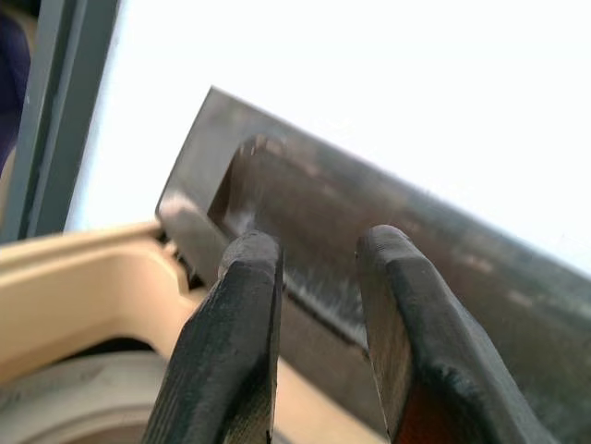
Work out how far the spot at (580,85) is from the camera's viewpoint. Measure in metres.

0.353 m

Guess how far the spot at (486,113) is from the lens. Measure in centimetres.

39.0 cm

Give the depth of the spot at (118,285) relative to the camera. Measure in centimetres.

32.4 cm

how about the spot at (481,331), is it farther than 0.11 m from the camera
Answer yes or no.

no

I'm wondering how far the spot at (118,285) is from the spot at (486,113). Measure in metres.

0.397 m

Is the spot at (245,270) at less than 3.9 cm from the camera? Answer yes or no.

no

